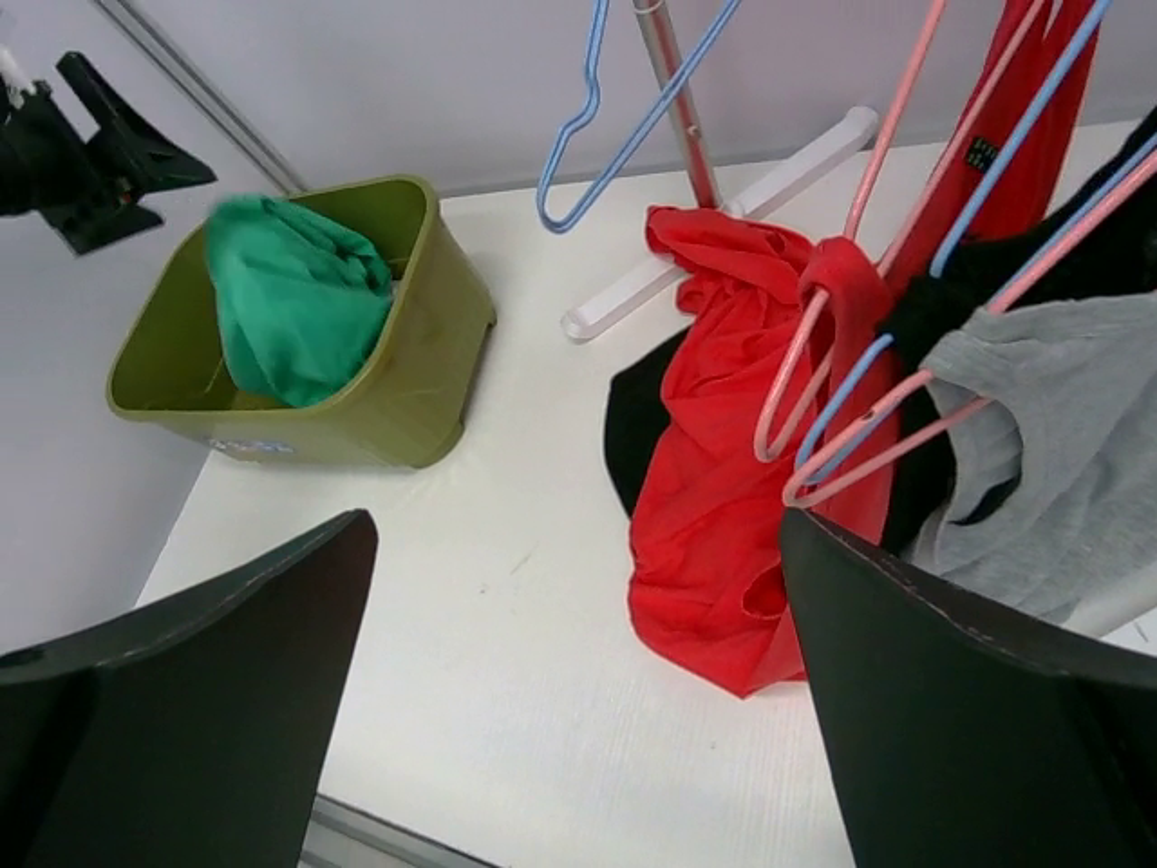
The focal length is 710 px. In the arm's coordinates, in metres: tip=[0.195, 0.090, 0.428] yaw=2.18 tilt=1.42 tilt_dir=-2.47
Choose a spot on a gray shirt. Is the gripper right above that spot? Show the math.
Gray shirt: pixel (1067, 452)
Where the gripper would land: (810, 749)
Offset right in the picture ≈ 0.155 m
Offset up in the picture ≈ 0.098 m
Picture right, in the arm's axes = (cos(yaw), sin(yaw)) = (cos(2.18), sin(2.18)) = (-0.572, 0.820)
Picture up, in the arm's axes = (-sin(yaw), cos(yaw)) = (-0.820, -0.572)
Move = offset right · picture right + offset up · picture up = 0.155 · (-0.572, 0.820) + 0.098 · (-0.820, -0.572) = (-0.169, 0.071) m
Goal = tip + move = (0.195, 0.090) + (-0.169, 0.071) = (0.026, 0.161) m
Distance to move = √((-0.169)² + 0.071²) = 0.183 m
Lined up (within 0.02 m)? 0.183 ≥ 0.02, so no
